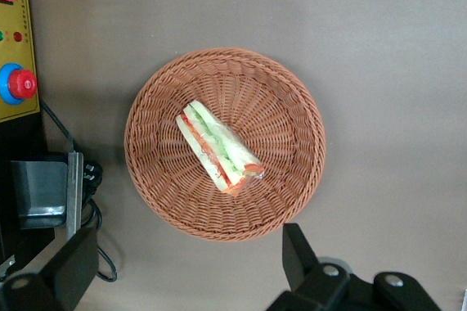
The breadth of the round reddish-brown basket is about 0.292 m.
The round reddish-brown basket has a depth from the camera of 0.483 m.
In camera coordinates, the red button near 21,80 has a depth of 0.435 m.
